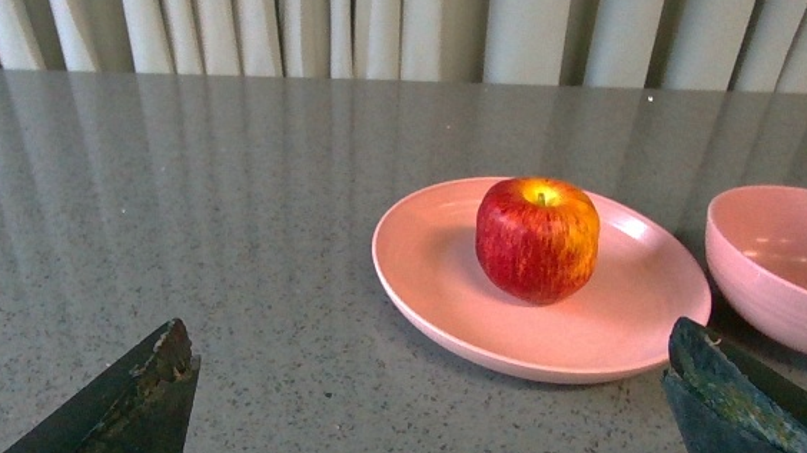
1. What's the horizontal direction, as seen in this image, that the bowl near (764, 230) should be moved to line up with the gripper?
Left.
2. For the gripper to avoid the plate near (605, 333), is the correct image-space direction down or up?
Up.
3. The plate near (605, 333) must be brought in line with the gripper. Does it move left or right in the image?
Left.
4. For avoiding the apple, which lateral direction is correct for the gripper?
Left.
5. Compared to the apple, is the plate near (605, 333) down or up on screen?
Down.
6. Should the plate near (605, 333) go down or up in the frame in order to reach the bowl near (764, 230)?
Up.
